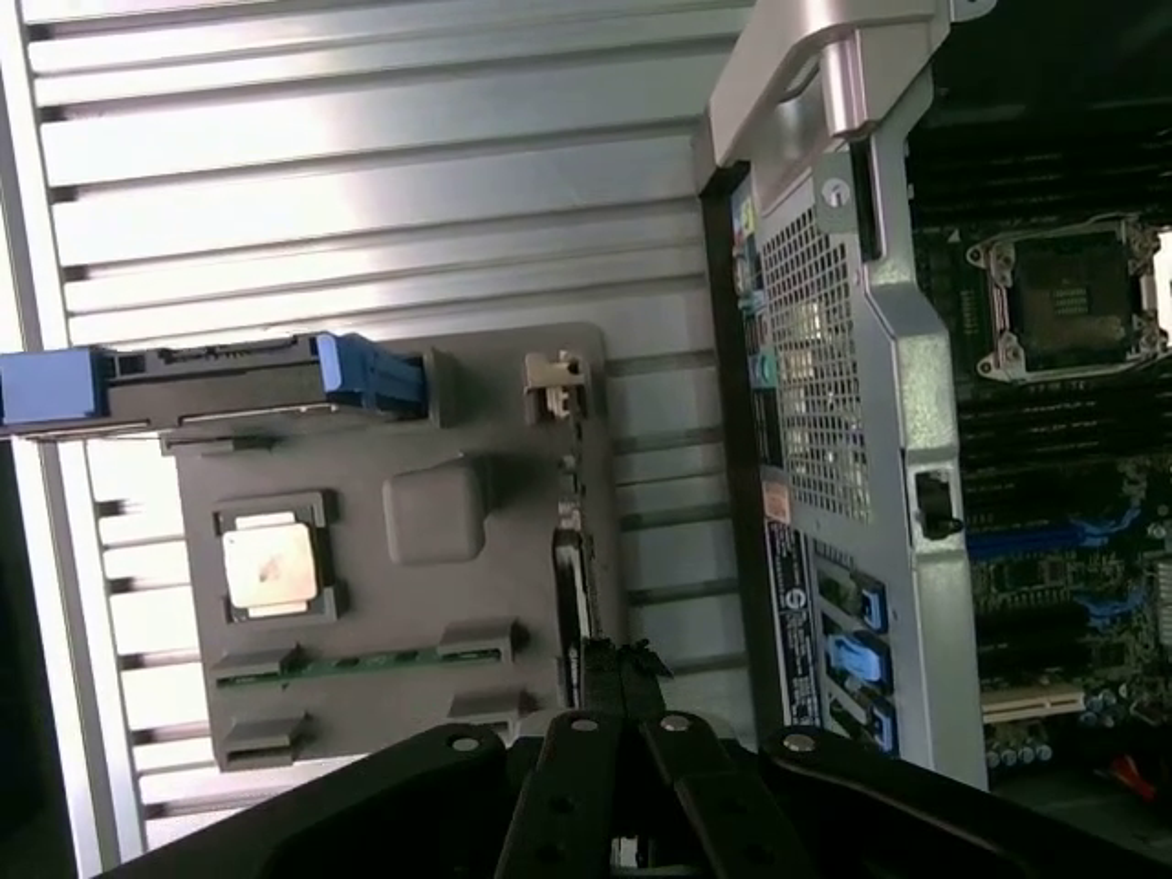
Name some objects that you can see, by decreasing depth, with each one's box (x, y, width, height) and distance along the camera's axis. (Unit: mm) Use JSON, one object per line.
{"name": "silver computer case", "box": [696, 0, 297, 786], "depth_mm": 221}
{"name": "black and blue bracket", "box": [0, 333, 429, 107], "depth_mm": 206}

